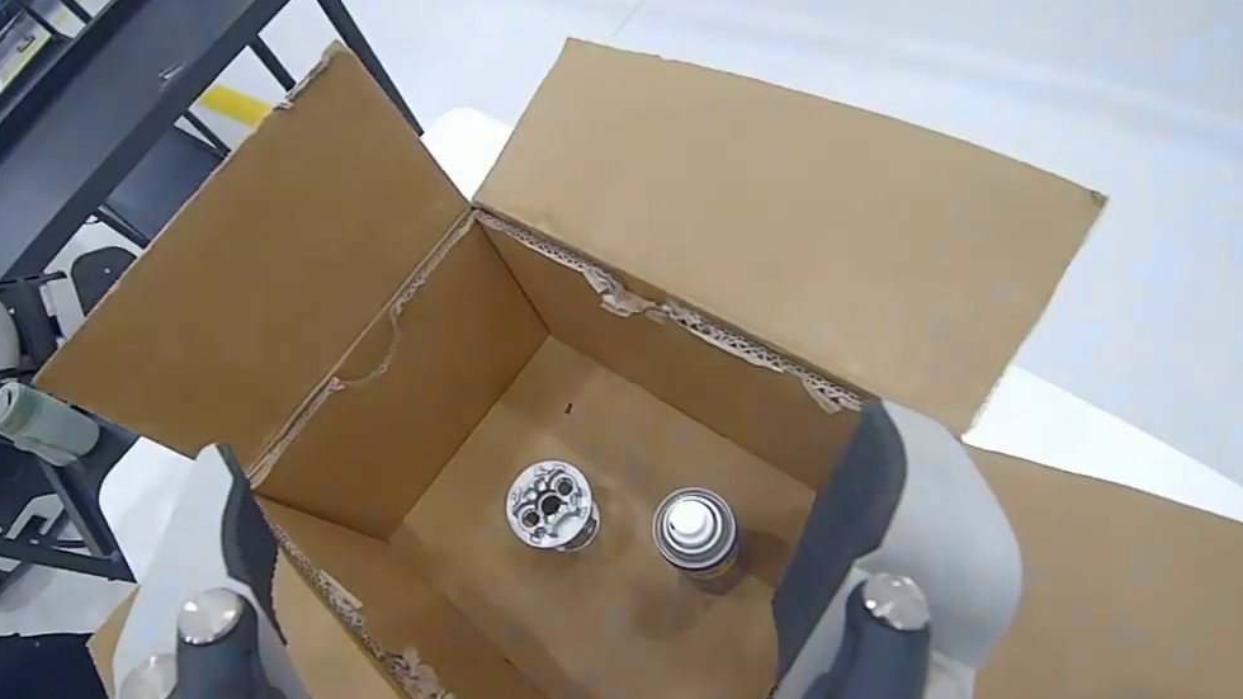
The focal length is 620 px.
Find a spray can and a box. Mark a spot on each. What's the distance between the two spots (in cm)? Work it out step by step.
Spray can: at (695, 530), depth ≈ 30.4 cm
Box: at (789, 222), depth ≈ 29.6 cm
Gap in the image plane ≈ 15.8 cm
Depth gap = 30.4 - 29.6 = 0.8 cm
Total distance = √(gap in the image plane² + depth gap²) = √(15.8² + 0.8²) = 15.8 cm
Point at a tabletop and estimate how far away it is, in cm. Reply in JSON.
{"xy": [1105, 423], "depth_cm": 36.5}
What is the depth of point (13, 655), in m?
0.88
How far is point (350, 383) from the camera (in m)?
0.39
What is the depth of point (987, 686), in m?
0.18
